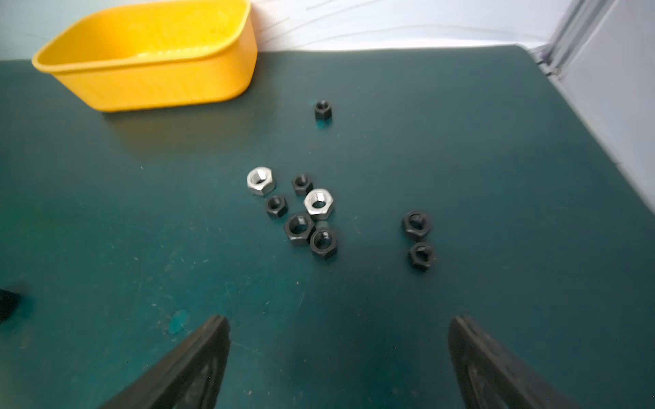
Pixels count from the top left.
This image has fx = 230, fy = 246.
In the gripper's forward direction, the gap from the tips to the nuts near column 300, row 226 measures 11.2 cm.
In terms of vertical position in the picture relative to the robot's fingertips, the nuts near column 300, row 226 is further up.
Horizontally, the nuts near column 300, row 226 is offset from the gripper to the left.
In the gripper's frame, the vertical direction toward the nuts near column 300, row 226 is down.
